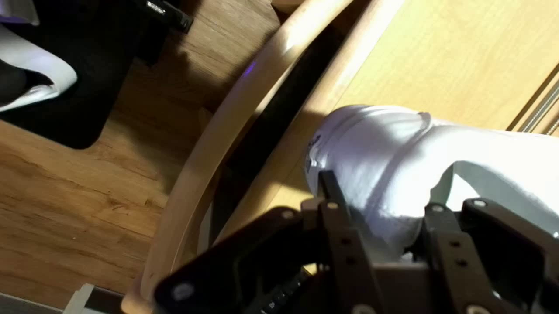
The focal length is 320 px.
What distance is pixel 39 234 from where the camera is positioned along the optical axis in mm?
1144

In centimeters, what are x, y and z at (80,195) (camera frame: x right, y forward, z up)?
(-69.8, 111.1, -13.1)

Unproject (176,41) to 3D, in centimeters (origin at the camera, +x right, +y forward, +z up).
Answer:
(-32.6, 98.7, 35.9)

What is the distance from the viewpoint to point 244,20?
39.37 inches

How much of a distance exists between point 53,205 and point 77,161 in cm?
19.2

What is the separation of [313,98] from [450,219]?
0.942 feet

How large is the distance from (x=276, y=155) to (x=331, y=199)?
274 millimetres

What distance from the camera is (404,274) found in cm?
9.1

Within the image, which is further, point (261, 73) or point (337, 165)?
point (261, 73)

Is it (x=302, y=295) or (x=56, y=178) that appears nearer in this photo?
(x=302, y=295)

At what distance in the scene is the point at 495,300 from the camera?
0.072 metres

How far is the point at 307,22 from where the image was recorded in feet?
0.798

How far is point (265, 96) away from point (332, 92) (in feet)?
0.487

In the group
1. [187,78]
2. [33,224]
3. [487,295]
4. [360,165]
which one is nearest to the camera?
[487,295]

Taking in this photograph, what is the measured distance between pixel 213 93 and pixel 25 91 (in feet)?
2.472

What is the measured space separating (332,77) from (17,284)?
146.2cm

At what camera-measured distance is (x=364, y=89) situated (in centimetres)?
38.2

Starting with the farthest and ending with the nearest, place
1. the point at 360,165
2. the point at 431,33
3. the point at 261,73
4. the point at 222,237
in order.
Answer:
the point at 222,237 > the point at 431,33 > the point at 261,73 > the point at 360,165

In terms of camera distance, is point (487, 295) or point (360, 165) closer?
point (487, 295)

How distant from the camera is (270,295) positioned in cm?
11.3

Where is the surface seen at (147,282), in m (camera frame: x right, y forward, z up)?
(-0.124, 0.295, -0.115)

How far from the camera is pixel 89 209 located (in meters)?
1.138

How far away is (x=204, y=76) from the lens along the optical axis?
3.387 feet
